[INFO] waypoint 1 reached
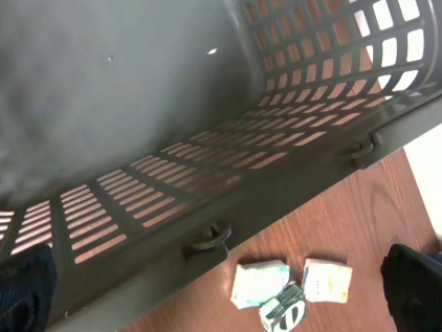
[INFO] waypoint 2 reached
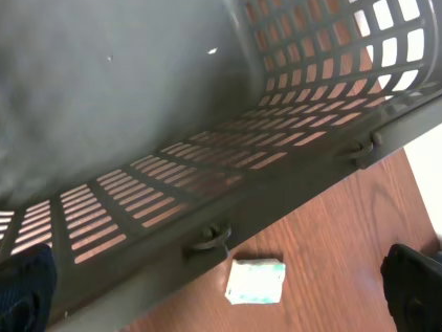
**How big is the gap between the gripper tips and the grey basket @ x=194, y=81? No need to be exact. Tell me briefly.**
The straight-line distance between the gripper tips and the grey basket @ x=194, y=81 is 35 cm.

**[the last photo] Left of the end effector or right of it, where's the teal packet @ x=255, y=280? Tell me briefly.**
To center on the teal packet @ x=255, y=280, the arm must translate right.

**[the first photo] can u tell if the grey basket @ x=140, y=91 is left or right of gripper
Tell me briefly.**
The side of the gripper that the grey basket @ x=140, y=91 is on is the left.

